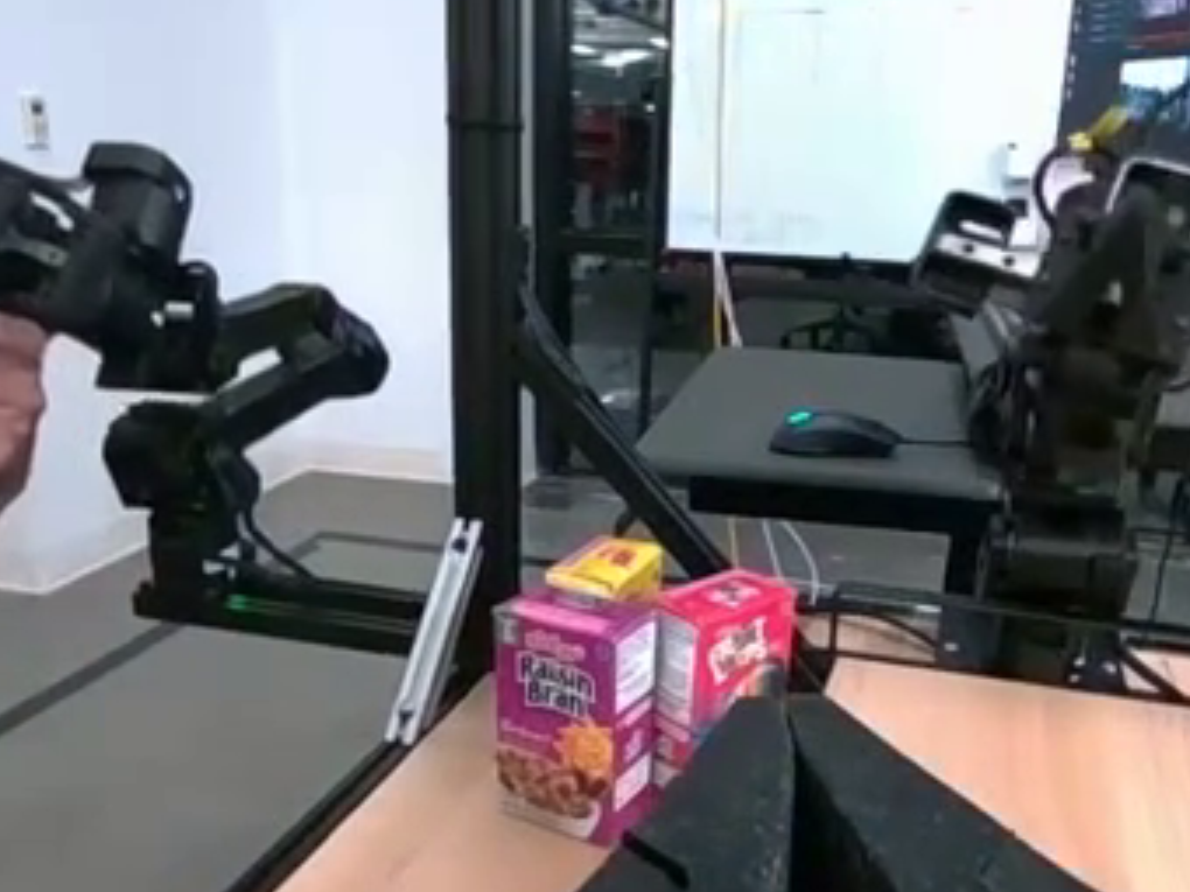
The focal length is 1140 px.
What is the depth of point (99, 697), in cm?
261.5
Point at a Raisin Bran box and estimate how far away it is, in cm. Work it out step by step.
Location: (575, 645)
Edge pixels: (571, 833), (576, 599)
Span in the image = √((576 − 571)² + (833 − 599)²) = 234 px
Real span ≈ 12.6 cm
Distance = focal length × real span ÷ span in the image = 1140 × 12.6 ÷ 234 = 61.4 cm
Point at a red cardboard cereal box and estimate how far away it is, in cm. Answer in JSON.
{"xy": [729, 613], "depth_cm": 60.2}
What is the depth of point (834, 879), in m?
0.081
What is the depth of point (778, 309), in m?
3.384
